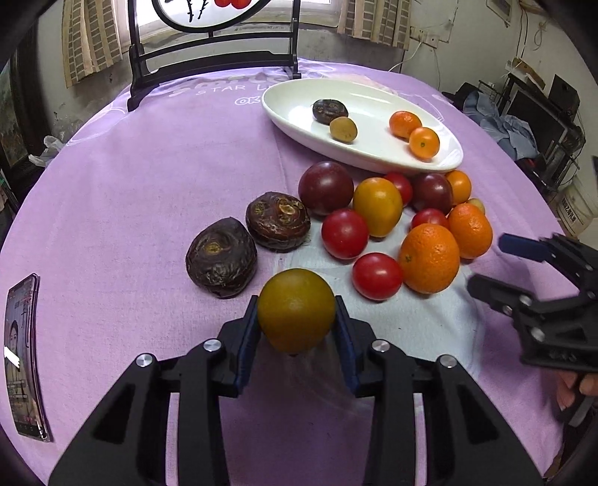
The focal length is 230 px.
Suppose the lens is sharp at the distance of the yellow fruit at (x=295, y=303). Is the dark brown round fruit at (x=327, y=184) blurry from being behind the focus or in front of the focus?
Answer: Behind the focus
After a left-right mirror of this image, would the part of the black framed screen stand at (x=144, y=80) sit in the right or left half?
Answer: Right
